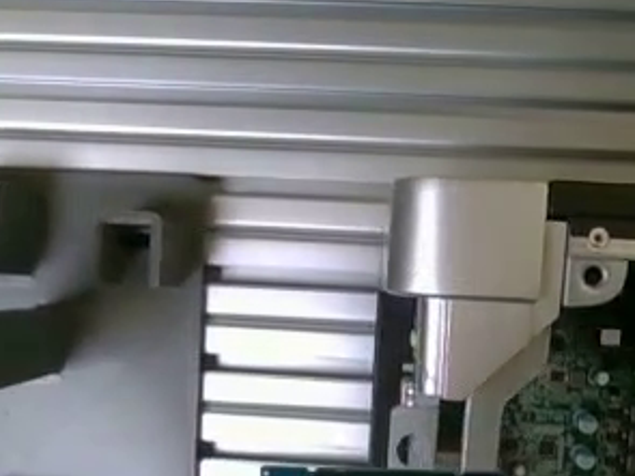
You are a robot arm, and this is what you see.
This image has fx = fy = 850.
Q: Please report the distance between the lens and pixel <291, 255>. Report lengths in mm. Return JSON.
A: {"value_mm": 378}
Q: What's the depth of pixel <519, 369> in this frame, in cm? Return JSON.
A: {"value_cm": 22}
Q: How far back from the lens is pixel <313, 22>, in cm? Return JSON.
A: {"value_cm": 39}
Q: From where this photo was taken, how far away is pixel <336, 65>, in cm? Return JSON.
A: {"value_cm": 38}
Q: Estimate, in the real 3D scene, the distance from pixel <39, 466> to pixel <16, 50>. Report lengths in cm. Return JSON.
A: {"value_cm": 19}
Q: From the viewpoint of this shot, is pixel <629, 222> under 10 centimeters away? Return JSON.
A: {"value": false}
